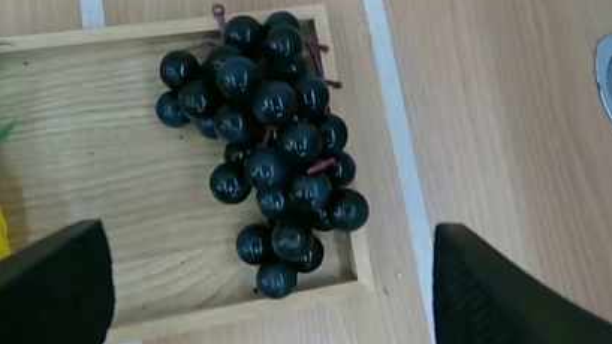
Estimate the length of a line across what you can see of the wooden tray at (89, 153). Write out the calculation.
Physical span ~ 15.8 cm
Edges: (132, 25), (191, 328)
Span in the image = sqrt((191 - 132)**2 + (328 - 25)**2) = 309 px
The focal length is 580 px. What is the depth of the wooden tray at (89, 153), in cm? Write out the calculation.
Depth = focal length * physical span / span in the image = 580 * 15.8 / 309 = 29.7 cm
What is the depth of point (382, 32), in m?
0.36
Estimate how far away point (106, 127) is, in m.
0.31
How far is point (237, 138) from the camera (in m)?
0.28
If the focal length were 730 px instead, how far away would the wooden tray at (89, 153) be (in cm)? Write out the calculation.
Depth = focal length * physical span / span in the image = 730 * 15.8 / 309 = 37.3 cm
